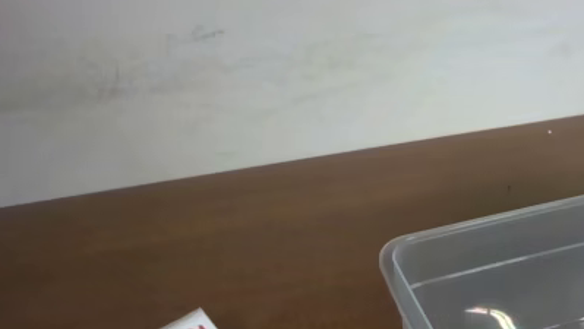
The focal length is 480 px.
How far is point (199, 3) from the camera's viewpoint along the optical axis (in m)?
0.556

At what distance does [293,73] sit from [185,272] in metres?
0.275

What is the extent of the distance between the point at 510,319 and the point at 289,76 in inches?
15.53

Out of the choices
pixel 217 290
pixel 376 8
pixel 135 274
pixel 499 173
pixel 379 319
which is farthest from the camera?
pixel 376 8

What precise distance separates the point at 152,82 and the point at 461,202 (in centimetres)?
37.5

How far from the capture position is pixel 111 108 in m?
0.593

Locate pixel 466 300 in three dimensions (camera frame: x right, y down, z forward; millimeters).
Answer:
(106, 83, 274)

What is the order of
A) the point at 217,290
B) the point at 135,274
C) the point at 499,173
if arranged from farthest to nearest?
the point at 499,173, the point at 135,274, the point at 217,290

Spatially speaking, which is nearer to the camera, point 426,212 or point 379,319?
point 379,319

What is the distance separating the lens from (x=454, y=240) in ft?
0.846

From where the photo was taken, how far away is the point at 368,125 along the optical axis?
2.033ft

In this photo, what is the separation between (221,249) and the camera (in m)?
0.463

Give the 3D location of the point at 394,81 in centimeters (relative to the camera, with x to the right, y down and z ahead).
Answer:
(13.1, -10.5, 60.0)

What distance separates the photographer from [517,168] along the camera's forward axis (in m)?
0.514

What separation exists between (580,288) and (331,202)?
275 mm

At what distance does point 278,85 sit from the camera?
594 millimetres

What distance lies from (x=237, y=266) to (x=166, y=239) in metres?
0.103

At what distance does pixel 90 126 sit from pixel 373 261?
0.383 m

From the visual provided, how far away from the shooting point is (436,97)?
2.004ft

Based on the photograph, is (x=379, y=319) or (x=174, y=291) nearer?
(x=379, y=319)

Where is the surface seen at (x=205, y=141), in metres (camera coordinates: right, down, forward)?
(-0.104, -0.028, 0.614)

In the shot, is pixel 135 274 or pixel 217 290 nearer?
pixel 217 290

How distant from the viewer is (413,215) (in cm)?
46.2
